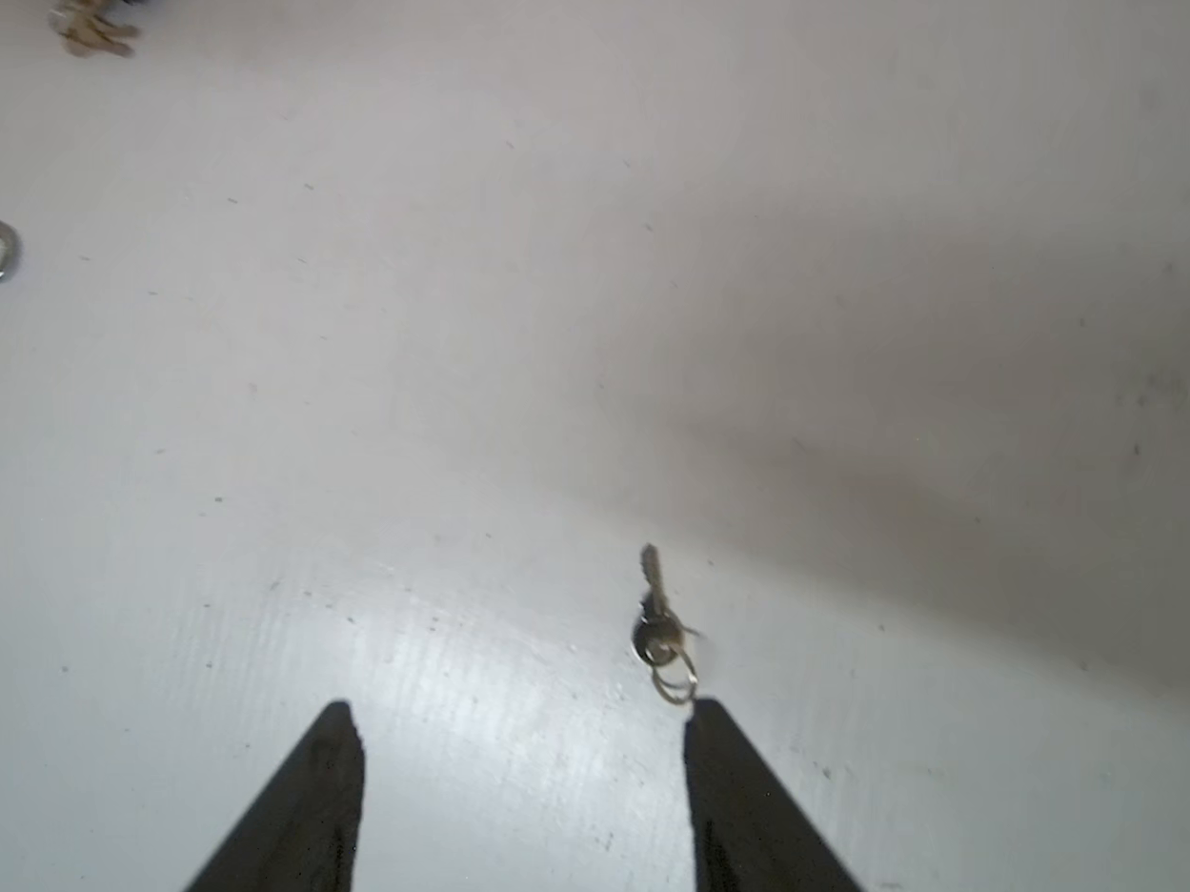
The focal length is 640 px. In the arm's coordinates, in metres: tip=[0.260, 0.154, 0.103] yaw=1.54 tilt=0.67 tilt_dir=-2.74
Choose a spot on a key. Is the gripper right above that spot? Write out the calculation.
Key: at (661, 626)
Where the gripper would land: (623, 600)
Error right in the image ≈ 0.011 m
Error up in the image ≈ -0.006 m
Image right, in the arm's axes = (cos(yaw), sin(yaw)) = (cos(1.54), sin(1.54)) = (0.031, 1.000)
Image up, in the arm's axes = (-sin(yaw), cos(yaw)) = (-1.000, 0.031)
Move = error right · image right + error up · image up = 0.011 · (0.031, 1.000) + (-0.006) · (-1.000, 0.031) = (0.006, 0.011) m
Goal = tip + move = (0.260, 0.154) + (0.006, 0.011) = (0.266, 0.165) m
Length of the move = √(0.006² + 0.011²) = 0.013 m
Lined up (within 0.02 m)? 0.013 < 0.02, so yes
